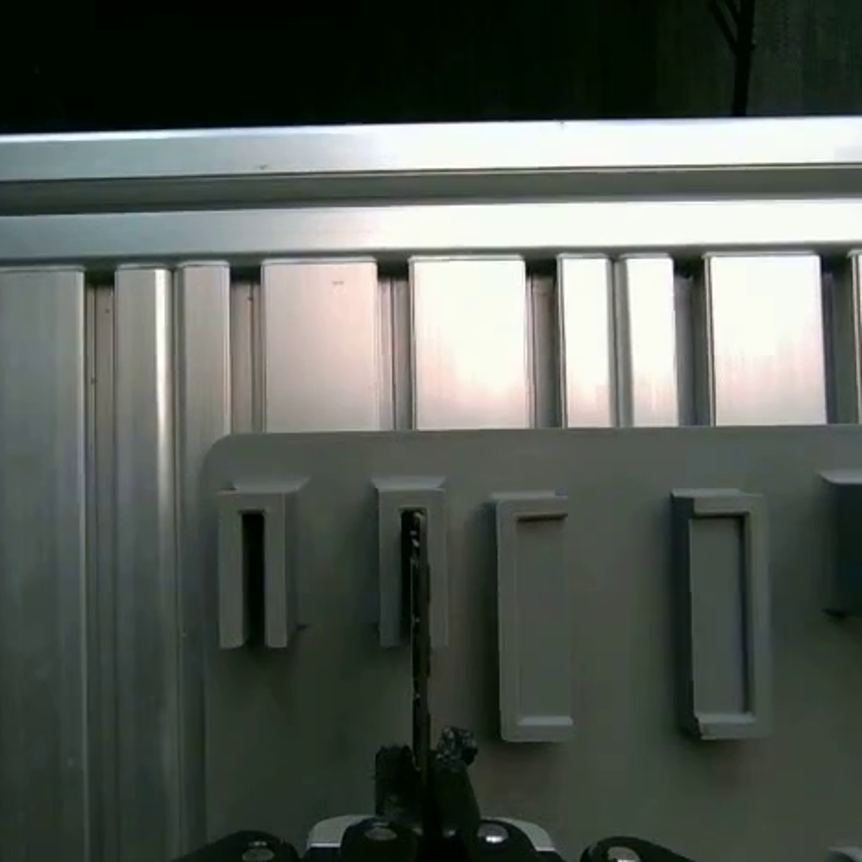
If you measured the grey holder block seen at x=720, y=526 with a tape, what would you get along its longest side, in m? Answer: 0.060 meters
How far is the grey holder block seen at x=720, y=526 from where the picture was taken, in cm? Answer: 17.9 centimeters
